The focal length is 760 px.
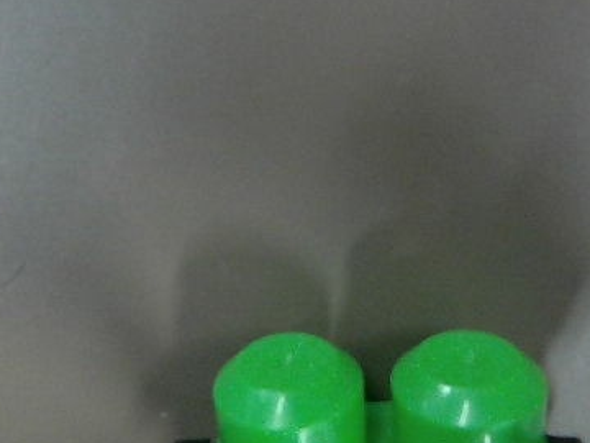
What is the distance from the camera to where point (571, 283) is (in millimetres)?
144

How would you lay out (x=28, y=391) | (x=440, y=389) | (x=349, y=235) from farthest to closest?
(x=28, y=391), (x=349, y=235), (x=440, y=389)

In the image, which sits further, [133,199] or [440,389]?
[133,199]

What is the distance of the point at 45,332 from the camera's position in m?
0.164

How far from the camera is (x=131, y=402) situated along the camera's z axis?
0.553 feet

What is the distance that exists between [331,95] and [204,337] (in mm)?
58

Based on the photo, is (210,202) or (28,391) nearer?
(210,202)

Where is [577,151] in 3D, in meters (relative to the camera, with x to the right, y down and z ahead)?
(0.050, -0.012, 0.134)

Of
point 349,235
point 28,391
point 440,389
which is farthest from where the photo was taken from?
point 28,391

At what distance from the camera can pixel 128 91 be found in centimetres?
14.0

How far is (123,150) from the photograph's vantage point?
14.5 centimetres

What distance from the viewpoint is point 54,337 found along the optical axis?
0.164m

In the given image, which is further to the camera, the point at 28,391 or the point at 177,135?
the point at 28,391

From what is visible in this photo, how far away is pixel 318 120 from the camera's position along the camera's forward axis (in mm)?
137

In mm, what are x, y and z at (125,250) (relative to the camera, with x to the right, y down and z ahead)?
(-34, 6, 153)

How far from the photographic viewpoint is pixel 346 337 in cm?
15.5

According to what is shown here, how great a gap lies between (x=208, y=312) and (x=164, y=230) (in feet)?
0.064

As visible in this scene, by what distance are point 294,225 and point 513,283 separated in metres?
0.043

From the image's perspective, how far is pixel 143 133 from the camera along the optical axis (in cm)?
14.3

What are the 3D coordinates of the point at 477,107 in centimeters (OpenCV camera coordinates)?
(3.2, -2.0, 13.3)

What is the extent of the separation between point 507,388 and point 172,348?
0.071 meters

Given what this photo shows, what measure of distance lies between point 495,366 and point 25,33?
0.102m

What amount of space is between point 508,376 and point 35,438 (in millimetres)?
109
